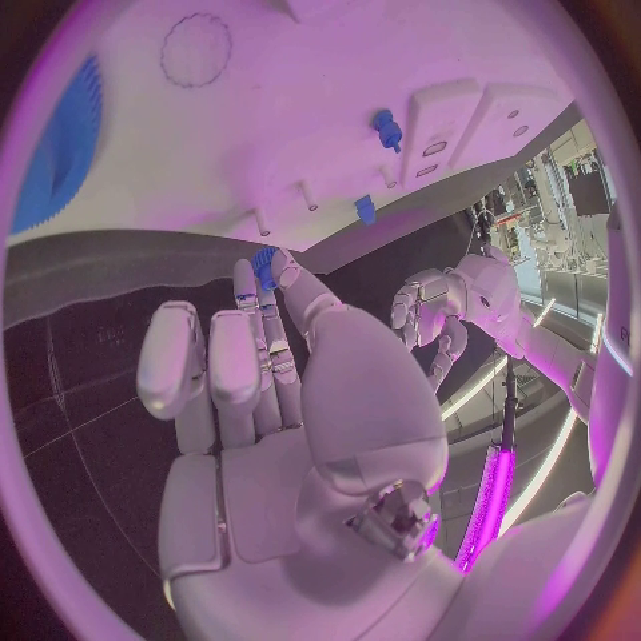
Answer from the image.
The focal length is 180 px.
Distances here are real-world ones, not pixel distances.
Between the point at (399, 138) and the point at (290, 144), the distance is 70 millimeters.
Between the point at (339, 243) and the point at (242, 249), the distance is 224 millimeters.
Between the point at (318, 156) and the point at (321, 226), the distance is 128 millimeters.
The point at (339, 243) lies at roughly 364 millimeters from the camera.
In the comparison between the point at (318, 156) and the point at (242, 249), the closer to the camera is the point at (318, 156).
